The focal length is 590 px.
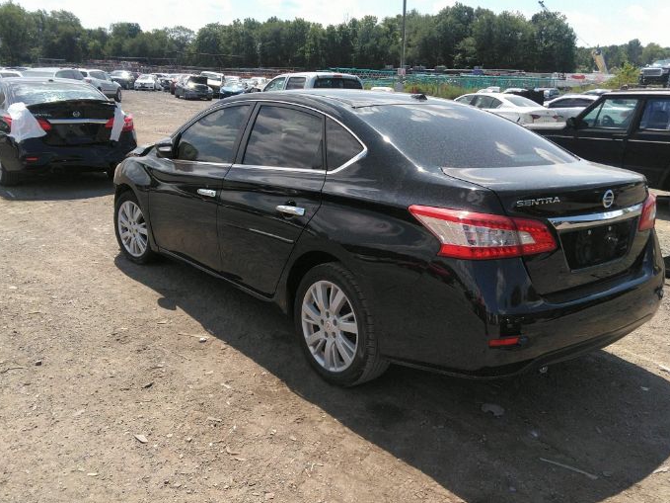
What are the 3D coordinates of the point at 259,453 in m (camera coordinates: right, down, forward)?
(-0.39, 1.02, 3.02)

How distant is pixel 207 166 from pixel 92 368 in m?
1.69

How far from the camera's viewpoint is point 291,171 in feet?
12.6

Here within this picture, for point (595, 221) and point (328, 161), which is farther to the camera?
point (328, 161)

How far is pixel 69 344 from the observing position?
4.18 m

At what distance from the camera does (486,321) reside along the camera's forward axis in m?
2.78

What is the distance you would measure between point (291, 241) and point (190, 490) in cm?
154

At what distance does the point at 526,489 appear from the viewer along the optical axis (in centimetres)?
276

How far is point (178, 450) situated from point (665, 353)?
3.37 m

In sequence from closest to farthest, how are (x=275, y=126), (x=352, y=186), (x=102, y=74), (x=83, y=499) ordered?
(x=83, y=499) → (x=352, y=186) → (x=275, y=126) → (x=102, y=74)

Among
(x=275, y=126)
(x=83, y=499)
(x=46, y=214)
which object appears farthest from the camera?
(x=46, y=214)

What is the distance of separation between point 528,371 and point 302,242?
4.80 ft

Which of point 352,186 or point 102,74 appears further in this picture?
point 102,74

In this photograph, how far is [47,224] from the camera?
7389mm

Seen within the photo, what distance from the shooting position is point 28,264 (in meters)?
5.87

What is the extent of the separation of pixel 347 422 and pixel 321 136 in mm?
1742

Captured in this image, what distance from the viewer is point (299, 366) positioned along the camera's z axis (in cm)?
392

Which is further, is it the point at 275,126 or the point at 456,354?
the point at 275,126

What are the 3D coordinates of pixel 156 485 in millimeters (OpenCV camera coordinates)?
(-832, 1089, 2770)

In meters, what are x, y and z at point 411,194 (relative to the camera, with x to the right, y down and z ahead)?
(0.40, -0.30, 3.08)

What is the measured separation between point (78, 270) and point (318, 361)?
318cm

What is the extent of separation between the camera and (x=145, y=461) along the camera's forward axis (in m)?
2.94

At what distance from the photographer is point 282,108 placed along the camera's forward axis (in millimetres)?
4127
